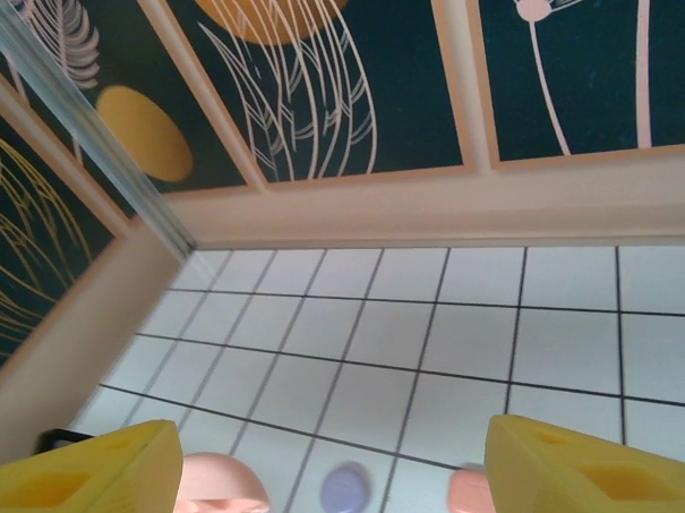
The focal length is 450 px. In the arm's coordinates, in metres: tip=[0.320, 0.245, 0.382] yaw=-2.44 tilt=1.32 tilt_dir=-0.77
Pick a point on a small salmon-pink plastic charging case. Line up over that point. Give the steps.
Small salmon-pink plastic charging case: at (221, 493)
Where the gripper would land: below the picture
Offset right in the picture: about -0.054 m
Offset up in the picture: about 0.013 m
Picture right, in the arm's axes = (cos(yaw), sin(yaw)) = (cos(-2.44), sin(-2.44)) = (-0.764, -0.645)
Picture up, in the arm's axes = (-sin(yaw), cos(yaw)) = (0.645, -0.764)
Move = offset right * picture right + offset up * picture up = -0.054 * (-0.764, -0.645) + 0.013 * (0.645, -0.764) = (0.050, 0.025) m
Target = tip + move = (0.320, 0.245) + (0.050, 0.025) = (0.370, 0.270) m
Distance to move = sqrt(0.050^2 + 0.025^2) = 0.056 m
Lined up to begin with (within 0.02 m)? 0.056 >= 0.02, so no
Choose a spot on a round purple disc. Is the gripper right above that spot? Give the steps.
Round purple disc: at (343, 493)
Where the gripper would land: below the picture
Offset right in the picture: about -0.122 m
Offset up in the picture: about 0.136 m
Picture right, in the arm's axes = (cos(yaw), sin(yaw)) = (cos(-2.44), sin(-2.44)) = (-0.764, -0.645)
Picture up, in the arm's axes = (-sin(yaw), cos(yaw)) = (0.645, -0.764)
Move = offset right * picture right + offset up * picture up = -0.122 * (-0.764, -0.645) + 0.136 * (0.645, -0.764) = (0.181, -0.025) m
Target = tip + move = (0.320, 0.245) + (0.181, -0.025) = (0.501, 0.220) m
Distance to move = sqrt(0.181^2 + (-0.025)^2) = 0.183 m
Lined up (within 0.02 m)? 0.183 >= 0.02, so no
